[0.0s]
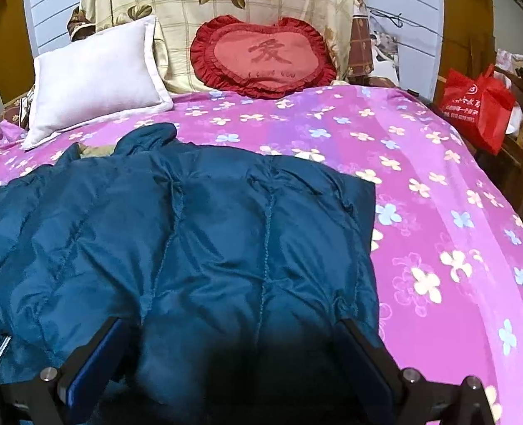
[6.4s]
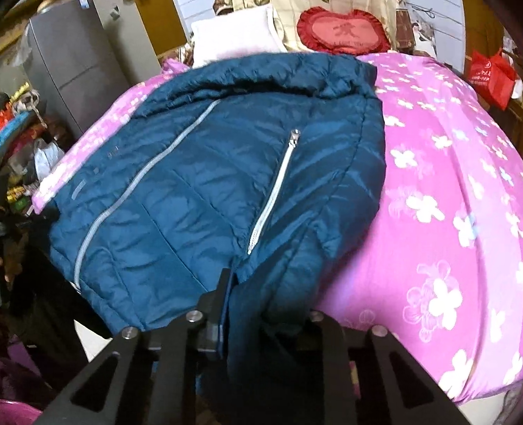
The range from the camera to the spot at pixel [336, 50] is 73.2 cm.
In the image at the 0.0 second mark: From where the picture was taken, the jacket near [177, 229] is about 14.9 cm away.
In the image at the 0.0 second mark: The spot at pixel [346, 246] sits 14.4 cm from the camera.
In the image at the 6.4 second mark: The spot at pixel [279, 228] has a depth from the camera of 13.4 cm.
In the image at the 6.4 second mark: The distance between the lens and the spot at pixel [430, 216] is 15.9 cm.
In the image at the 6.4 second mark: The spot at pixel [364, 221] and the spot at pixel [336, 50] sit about 100.7 cm from each other.
